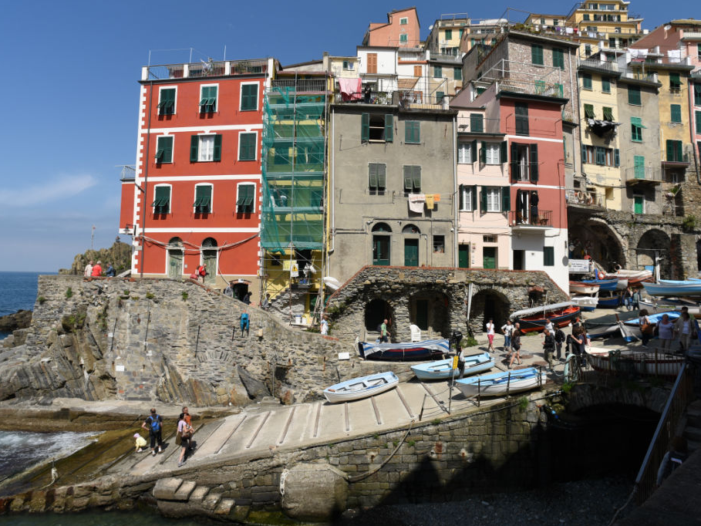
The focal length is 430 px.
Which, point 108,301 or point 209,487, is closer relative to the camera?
point 209,487

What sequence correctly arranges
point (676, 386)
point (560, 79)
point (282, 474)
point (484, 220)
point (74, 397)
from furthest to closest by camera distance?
point (560, 79) → point (484, 220) → point (74, 397) → point (282, 474) → point (676, 386)

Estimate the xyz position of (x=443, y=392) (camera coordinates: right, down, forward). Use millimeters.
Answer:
(3969, 5531, 18462)

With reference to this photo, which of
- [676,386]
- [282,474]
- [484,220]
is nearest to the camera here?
[676,386]

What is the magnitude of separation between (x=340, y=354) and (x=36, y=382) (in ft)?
58.1

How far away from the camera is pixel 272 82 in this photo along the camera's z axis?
96.1ft

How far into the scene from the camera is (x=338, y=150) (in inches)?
1106

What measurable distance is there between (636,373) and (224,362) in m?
18.7

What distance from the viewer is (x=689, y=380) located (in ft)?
38.4

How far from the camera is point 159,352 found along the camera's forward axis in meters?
24.0

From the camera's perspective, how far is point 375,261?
27.8 metres

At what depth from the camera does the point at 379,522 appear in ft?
47.2

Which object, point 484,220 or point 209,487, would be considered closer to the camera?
point 209,487

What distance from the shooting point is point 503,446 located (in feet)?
50.2

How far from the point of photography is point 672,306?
2565 centimetres

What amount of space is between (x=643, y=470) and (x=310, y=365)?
16127mm

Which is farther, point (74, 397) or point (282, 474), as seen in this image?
point (74, 397)

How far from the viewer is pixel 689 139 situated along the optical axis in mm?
40023

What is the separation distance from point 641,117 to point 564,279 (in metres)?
21.1

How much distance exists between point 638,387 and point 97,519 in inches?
735

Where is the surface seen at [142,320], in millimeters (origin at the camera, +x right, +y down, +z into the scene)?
(-11783, 3218, 24129)

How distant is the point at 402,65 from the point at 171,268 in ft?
103

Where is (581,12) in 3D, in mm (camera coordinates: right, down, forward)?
(43278, -46945, 78982)
